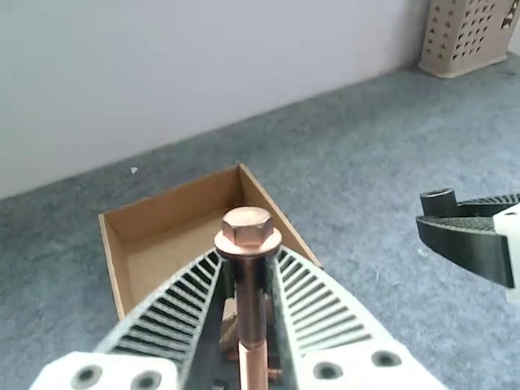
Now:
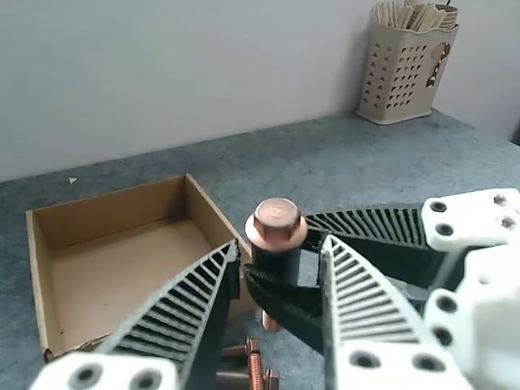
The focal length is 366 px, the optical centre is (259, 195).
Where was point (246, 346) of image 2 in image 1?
hidden
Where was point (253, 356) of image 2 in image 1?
hidden
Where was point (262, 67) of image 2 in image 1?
[311, 31]
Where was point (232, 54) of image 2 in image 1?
[279, 23]
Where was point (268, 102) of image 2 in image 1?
[319, 67]
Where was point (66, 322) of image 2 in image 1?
hidden
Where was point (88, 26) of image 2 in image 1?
[131, 18]
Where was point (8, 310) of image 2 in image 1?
[94, 305]
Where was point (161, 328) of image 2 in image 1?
on the gripper
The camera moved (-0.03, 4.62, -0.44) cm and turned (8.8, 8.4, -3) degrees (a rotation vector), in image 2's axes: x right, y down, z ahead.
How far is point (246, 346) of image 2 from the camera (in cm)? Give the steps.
In image 1: hidden, so can't triangulate
Depth by eye ≈ 26.7 cm
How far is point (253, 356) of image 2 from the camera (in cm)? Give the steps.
In image 1: hidden, so can't triangulate
Depth by eye ≈ 25.9 cm
